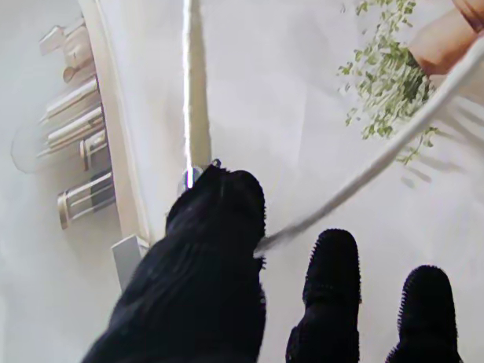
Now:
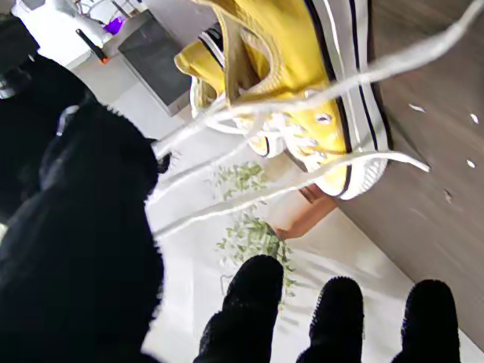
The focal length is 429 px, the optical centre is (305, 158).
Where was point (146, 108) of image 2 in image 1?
out of view
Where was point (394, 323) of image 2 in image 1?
out of view
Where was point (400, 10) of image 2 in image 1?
out of view
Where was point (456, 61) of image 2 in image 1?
out of view
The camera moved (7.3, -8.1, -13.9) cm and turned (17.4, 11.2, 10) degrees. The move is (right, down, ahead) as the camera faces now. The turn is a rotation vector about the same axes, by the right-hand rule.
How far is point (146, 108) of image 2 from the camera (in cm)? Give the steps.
Match in image 1: out of view, so can't triangulate
Estimated depth ≈ 88.8 cm
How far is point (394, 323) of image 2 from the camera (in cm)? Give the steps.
Match in image 1: out of view, so can't triangulate
Estimated depth ≈ 57.6 cm
